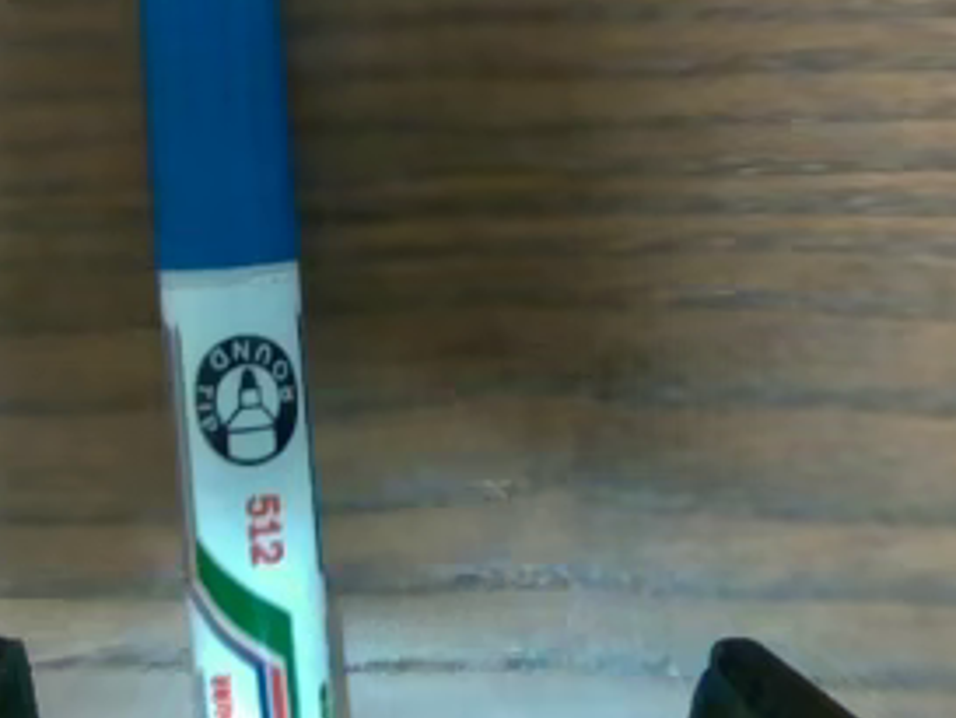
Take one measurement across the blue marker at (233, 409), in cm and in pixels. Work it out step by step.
Actual span ~ 1.3 cm
Opposite edges: (176, 414), (305, 404)
Span in the image = sqrt((305 - 176)**2 + (414 - 404)**2) = 129 px
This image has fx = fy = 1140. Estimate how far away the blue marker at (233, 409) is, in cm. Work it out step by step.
Depth = focal length * actual span / span in the image = 1140 * 1.3 / 129 = 11.5 cm
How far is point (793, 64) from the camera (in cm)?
12.6
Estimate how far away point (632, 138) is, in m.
0.13
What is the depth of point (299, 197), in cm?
12.8
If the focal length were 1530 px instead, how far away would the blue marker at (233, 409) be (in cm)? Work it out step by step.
Depth = focal length * actual span / span in the image = 1530 * 1.3 / 129 = 15.4 cm
